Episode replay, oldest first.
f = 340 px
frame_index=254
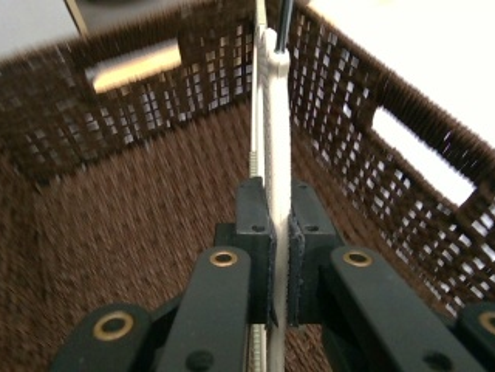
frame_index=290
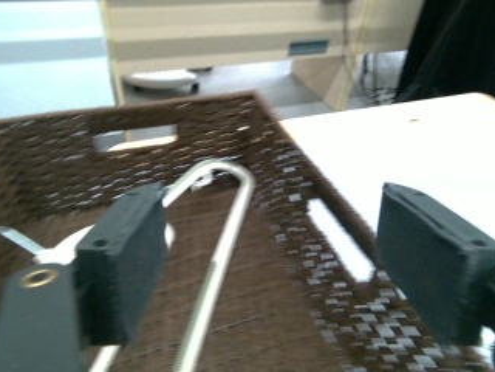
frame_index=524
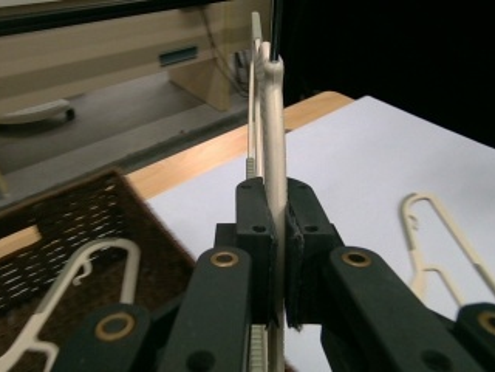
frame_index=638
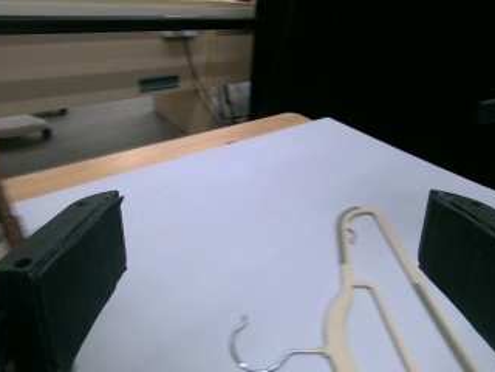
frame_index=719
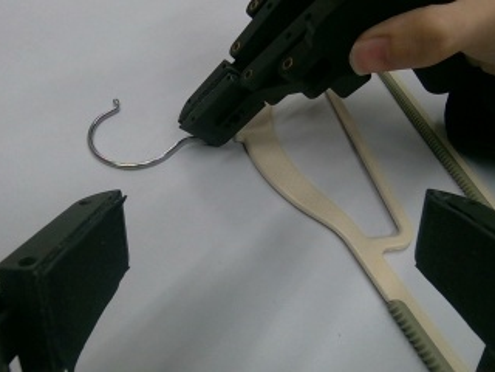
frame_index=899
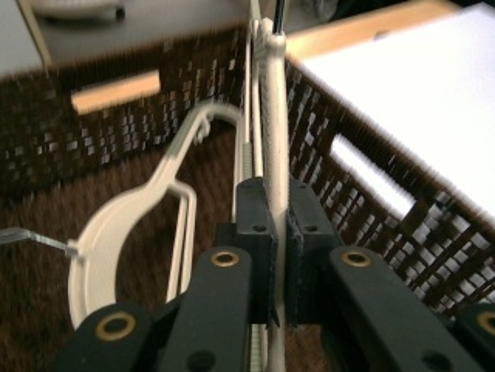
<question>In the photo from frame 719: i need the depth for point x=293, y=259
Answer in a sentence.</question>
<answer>The distance between the lens and point x=293, y=259 is 5.8 inches.</answer>
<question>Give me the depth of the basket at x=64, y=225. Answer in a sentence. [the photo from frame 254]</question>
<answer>Judging by eye, the basket at x=64, y=225 is 11.0 inches from the camera.</answer>
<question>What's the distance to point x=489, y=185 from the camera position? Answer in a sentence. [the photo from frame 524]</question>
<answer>In camera coordinates, point x=489, y=185 has a depth of 21.8 inches.</answer>
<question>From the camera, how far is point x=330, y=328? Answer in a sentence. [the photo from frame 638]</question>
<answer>The depth of point x=330, y=328 is 12.0 inches.</answer>
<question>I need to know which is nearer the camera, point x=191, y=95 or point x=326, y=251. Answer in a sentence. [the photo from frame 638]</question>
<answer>When point x=191, y=95 and point x=326, y=251 are compared by distance to the camera, the closer is point x=326, y=251.</answer>
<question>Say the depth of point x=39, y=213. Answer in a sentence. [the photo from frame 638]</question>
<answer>Measured from the camera, point x=39, y=213 is 15.3 inches away.</answer>
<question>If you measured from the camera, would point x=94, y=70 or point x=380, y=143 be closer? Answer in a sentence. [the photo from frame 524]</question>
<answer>Point x=94, y=70 and point x=380, y=143 differ in depth, and the closer of them is point x=380, y=143.</answer>
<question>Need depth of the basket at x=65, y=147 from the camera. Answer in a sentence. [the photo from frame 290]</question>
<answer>The basket at x=65, y=147 appears at a camera distance of 12.6 inches.</answer>
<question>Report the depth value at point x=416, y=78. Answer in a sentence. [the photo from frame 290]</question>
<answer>Measured from the camera, point x=416, y=78 is 59.7 inches away.</answer>
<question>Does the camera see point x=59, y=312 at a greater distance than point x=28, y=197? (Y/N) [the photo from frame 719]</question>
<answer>N.</answer>
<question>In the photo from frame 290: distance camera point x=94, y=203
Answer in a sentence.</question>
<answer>Looking through the camera, point x=94, y=203 is about 14.5 inches away.</answer>
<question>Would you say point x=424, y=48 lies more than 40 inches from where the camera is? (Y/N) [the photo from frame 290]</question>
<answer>Y.</answer>
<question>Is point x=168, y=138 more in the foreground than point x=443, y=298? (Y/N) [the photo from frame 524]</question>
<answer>N.</answer>
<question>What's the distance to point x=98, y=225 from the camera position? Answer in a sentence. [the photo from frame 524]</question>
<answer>The picture puts point x=98, y=225 at a depth of 14.5 inches.</answer>
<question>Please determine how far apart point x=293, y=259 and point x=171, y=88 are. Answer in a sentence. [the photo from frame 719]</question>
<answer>The distance separating point x=293, y=259 and point x=171, y=88 is roughly 5.1 inches.</answer>
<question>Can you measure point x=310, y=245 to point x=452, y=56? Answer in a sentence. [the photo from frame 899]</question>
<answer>Point x=452, y=56 lies at a distance from point x=310, y=245 of about 24.1 inches.</answer>
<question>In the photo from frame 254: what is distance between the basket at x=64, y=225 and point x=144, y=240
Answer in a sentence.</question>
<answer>The actual distance between the basket at x=64, y=225 and point x=144, y=240 is close to 2.9 inches.</answer>
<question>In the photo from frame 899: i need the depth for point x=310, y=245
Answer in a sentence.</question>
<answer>From where the picture was taken, point x=310, y=245 is about 3.1 inches away.</answer>
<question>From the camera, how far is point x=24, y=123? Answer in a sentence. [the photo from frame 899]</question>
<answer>From where the picture was taken, point x=24, y=123 is about 10.3 inches away.</answer>
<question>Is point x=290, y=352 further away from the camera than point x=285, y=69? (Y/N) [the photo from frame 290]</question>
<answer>N.</answer>
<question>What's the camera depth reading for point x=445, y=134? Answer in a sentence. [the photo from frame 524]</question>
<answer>From where the picture was taken, point x=445, y=134 is about 26.5 inches away.</answer>
